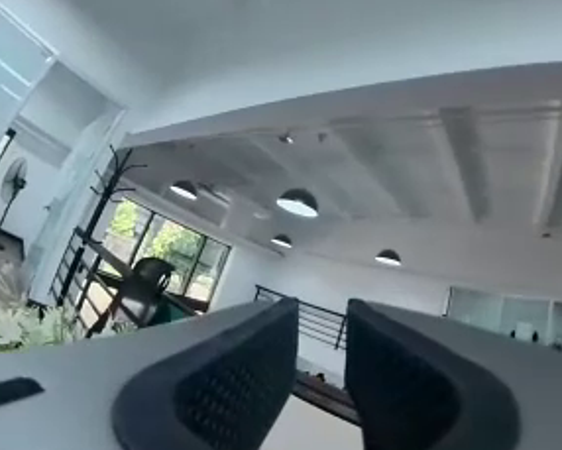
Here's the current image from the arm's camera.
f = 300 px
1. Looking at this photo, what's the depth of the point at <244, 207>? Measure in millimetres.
6382
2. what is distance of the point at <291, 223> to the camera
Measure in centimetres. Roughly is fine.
821
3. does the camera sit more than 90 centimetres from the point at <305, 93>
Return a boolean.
true
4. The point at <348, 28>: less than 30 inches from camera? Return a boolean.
false
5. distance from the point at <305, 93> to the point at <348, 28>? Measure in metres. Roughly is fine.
0.49
